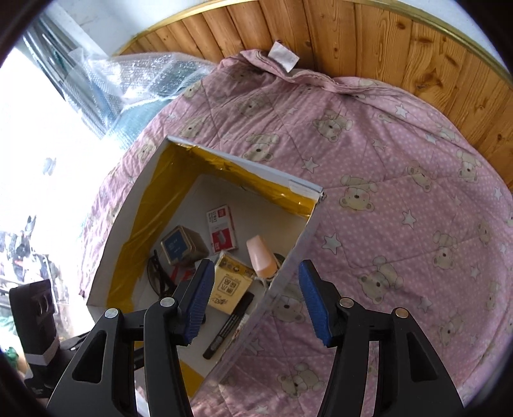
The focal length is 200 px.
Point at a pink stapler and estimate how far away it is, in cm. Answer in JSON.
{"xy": [261, 256], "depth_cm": 22.9}
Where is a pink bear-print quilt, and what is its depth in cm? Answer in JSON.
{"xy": [384, 199], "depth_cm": 24.8}
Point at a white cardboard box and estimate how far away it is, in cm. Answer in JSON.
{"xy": [301, 188], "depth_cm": 17.4}
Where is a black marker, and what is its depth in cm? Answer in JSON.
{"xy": [227, 328], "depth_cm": 24.6}
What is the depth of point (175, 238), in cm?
27.1
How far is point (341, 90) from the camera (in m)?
0.29
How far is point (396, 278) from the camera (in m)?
0.21
